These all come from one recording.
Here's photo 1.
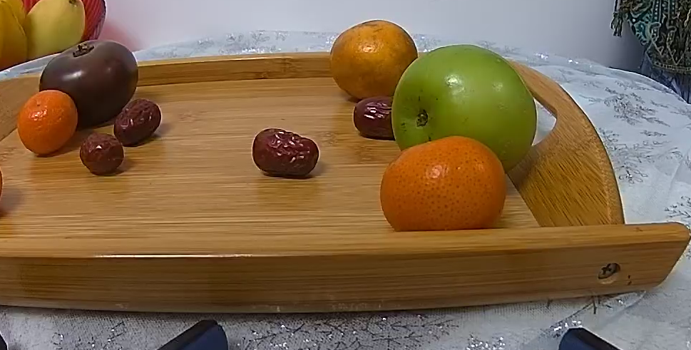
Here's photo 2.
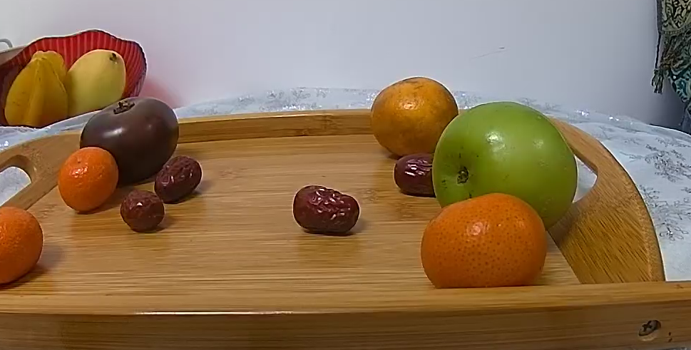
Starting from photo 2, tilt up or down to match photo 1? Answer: down
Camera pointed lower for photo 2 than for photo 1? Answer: no
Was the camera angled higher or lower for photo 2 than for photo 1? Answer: higher
